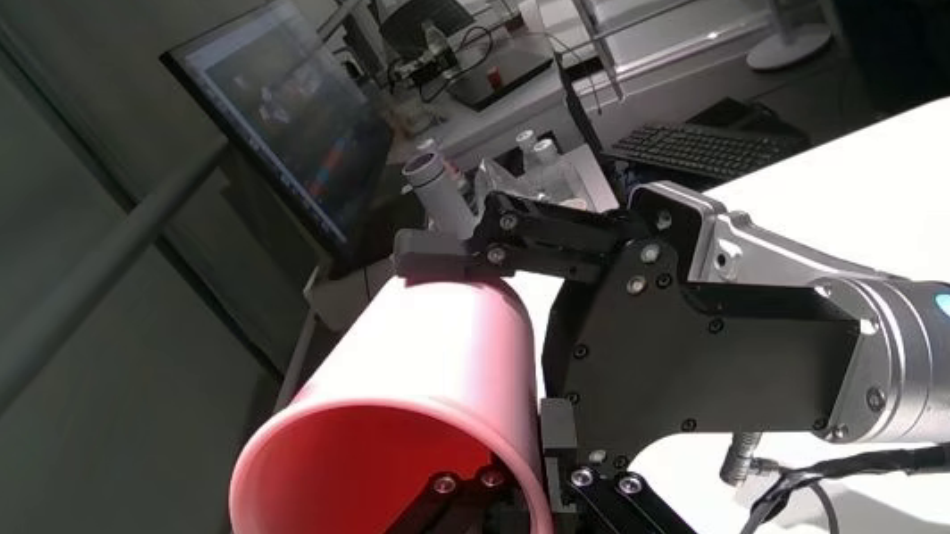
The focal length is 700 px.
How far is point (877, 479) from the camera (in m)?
0.402
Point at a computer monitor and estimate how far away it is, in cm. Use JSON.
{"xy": [277, 136], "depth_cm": 101.5}
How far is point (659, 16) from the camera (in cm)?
315.8
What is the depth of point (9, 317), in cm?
93.9
